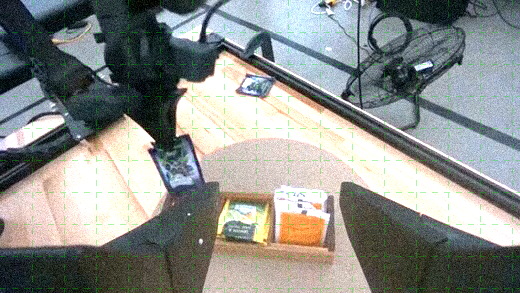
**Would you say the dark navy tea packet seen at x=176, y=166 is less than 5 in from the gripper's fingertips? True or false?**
false

